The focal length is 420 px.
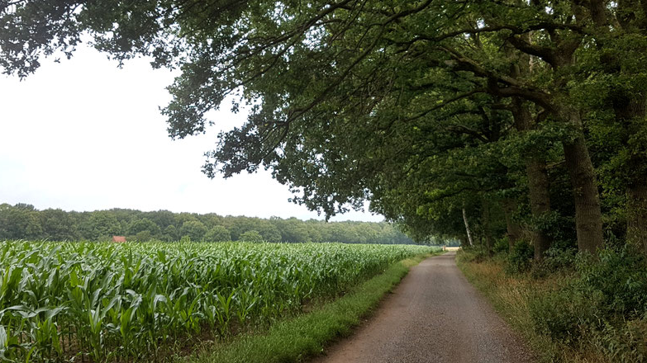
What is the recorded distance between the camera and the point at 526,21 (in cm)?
1090

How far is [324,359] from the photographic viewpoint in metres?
7.90

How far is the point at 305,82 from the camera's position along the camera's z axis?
936cm

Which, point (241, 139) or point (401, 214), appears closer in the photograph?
point (241, 139)

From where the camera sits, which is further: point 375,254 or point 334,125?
point 375,254

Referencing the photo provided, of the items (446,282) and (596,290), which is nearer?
(596,290)

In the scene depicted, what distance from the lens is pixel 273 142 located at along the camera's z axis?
9.12 meters

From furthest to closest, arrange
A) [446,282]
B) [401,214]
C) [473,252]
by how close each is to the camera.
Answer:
1. [473,252]
2. [401,214]
3. [446,282]

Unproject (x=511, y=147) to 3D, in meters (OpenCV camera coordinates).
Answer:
(5.33, -0.98, 12.17)

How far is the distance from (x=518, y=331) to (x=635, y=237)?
22.0 feet

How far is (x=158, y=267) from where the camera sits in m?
8.19

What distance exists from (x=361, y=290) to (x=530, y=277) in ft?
18.4

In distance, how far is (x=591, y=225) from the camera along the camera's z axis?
465 inches

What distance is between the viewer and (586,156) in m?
12.1

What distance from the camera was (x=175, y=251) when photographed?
46.2ft

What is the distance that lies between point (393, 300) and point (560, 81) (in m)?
9.13

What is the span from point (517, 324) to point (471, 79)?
7.83 metres

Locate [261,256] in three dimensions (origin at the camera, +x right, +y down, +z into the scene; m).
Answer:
(-2.12, 2.55, 14.28)

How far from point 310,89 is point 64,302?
6.47m

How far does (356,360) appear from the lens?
25.7 feet

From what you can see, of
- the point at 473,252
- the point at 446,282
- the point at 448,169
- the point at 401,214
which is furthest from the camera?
the point at 473,252

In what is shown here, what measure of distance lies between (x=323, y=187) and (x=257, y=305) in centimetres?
522

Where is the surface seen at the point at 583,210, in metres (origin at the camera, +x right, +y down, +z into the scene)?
(7.10, 0.79, 11.86)
